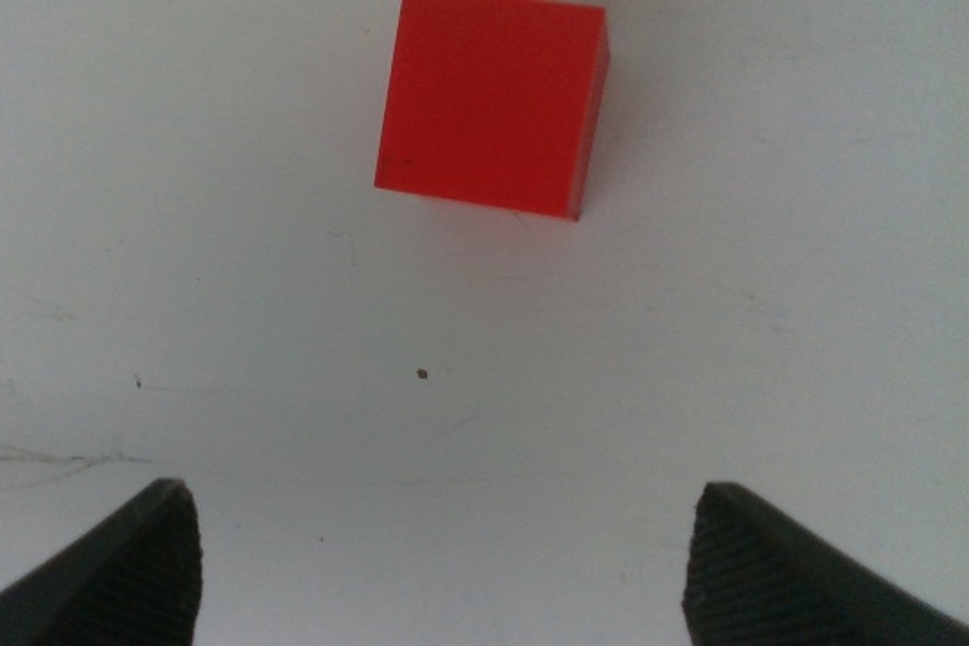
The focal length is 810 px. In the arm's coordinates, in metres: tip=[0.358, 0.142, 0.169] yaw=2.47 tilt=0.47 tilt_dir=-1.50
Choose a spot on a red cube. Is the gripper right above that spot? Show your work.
Red cube: at (497, 60)
Where the gripper would land: (571, 415)
Offset right in the image: about -0.012 m
Offset up in the image: about 0.095 m
Image right, in the arm's axes = (cos(yaw), sin(yaw)) = (cos(2.47), sin(2.47)) = (-0.783, 0.622)
Image up, in the arm's axes = (-sin(yaw), cos(yaw)) = (-0.622, -0.783)
Move = offset right * image right + offset up * image up = -0.012 * (-0.783, 0.622) + 0.095 * (-0.622, -0.783) = (-0.050, -0.082) m
Goal = tip + move = (0.358, 0.142) + (-0.050, -0.082) = (0.308, 0.060) m
Distance to move = sqrt((-0.050)^2 + (-0.082)^2) = 0.096 m
Lined up (within 0.02 m)? 0.096 >= 0.02, so no
